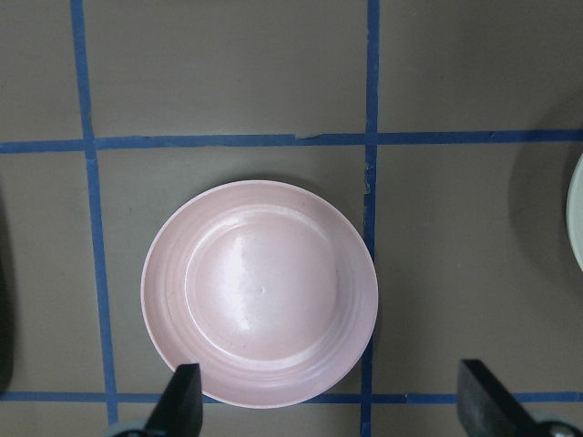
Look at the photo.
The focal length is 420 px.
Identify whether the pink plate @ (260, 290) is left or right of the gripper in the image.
From what I can see, left.
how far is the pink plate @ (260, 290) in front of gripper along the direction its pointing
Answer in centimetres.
Roughly 22.1 centimetres ahead of the tips.
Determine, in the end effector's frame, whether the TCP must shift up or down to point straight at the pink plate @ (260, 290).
The gripper should go down.
